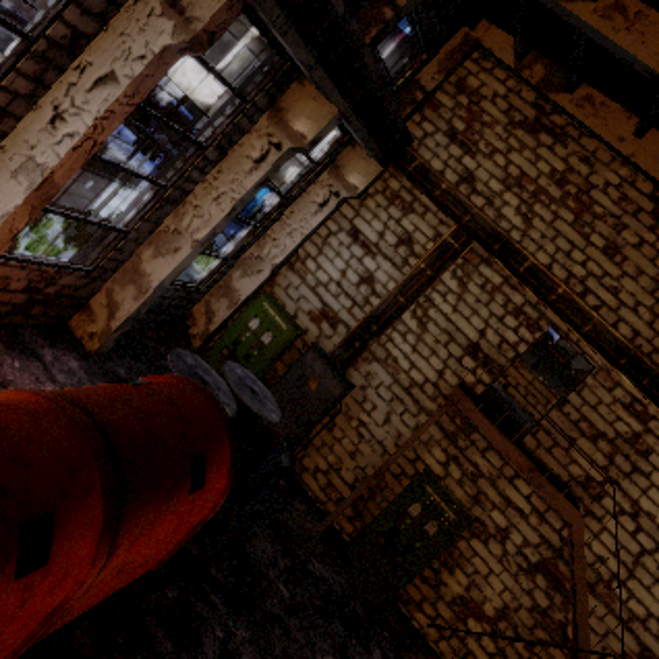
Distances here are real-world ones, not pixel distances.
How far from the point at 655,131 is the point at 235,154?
885cm

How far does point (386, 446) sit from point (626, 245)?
22.1ft

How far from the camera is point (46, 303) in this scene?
11246 mm

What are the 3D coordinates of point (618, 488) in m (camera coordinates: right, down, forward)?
(5.69, 2.97, 14.51)

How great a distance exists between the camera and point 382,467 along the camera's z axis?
14.3 meters

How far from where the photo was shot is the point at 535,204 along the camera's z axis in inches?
583

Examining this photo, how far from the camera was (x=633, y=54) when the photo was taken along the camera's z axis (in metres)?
9.93

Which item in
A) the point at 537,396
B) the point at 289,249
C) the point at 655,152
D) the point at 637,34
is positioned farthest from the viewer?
the point at 537,396

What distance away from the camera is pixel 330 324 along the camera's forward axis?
16.0 metres

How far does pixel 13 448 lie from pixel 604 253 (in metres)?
12.5

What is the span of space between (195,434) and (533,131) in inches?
415

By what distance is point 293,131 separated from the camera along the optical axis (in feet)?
37.0

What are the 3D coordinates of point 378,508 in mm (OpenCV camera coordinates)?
(998, 3762, 15706)

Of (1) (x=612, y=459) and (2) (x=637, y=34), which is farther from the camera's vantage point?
(1) (x=612, y=459)

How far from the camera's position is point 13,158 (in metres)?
7.45

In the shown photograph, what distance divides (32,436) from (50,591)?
131 centimetres

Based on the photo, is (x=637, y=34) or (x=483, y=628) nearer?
(x=637, y=34)

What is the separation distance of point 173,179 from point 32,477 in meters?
6.66

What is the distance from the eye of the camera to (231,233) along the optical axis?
33.9 m

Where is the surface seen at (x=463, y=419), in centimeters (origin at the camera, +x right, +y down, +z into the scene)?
(283, 180, 1524)

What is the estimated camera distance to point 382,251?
1566cm

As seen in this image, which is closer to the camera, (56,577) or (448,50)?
(56,577)

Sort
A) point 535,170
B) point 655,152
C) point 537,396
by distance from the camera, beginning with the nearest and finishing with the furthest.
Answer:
point 655,152 < point 535,170 < point 537,396
